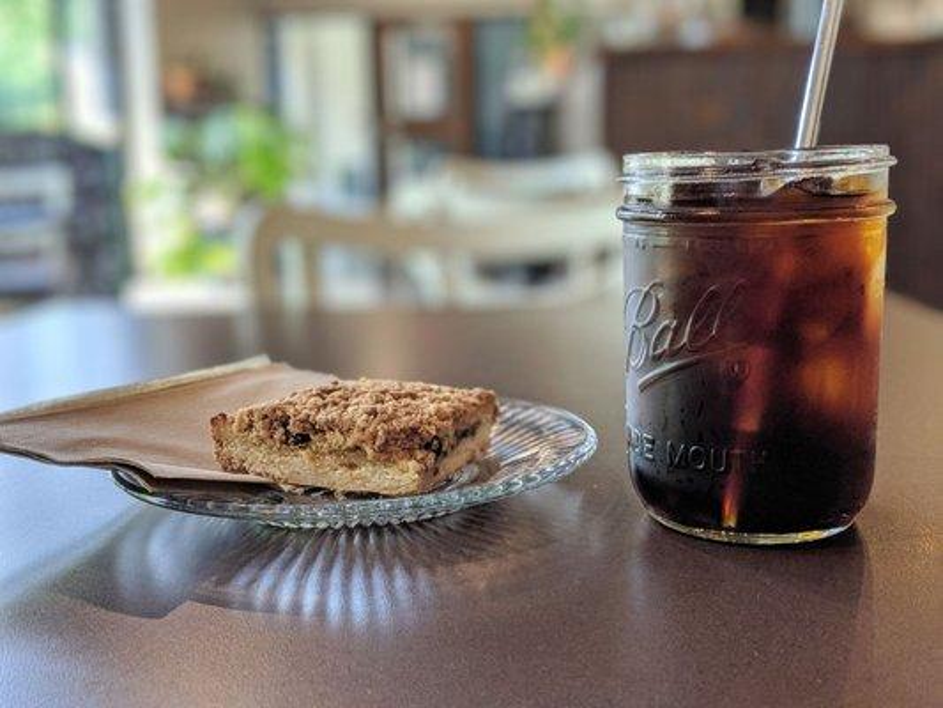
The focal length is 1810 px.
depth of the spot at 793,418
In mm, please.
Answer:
~550 millimeters
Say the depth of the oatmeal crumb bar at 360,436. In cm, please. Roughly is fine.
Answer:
~57 centimeters
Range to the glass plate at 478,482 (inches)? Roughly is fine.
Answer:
~24 inches
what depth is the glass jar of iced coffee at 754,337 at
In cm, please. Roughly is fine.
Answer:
~55 centimeters
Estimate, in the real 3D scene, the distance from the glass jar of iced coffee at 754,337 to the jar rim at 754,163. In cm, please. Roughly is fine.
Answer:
~5 centimeters
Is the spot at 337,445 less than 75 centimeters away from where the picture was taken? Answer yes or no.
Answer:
yes
